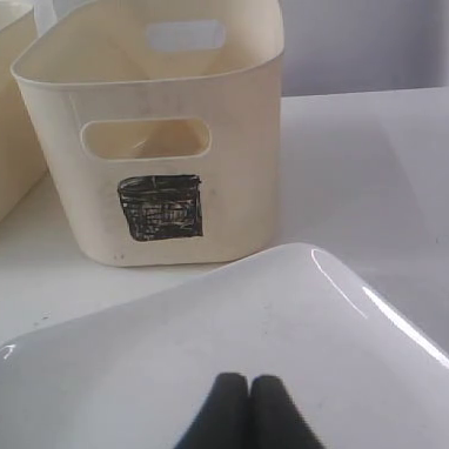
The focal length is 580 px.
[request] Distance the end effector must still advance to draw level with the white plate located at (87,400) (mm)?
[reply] 176mm
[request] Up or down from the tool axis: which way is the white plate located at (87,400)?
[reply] Down
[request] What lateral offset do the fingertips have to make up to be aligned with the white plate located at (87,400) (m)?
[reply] Left by 0.086m
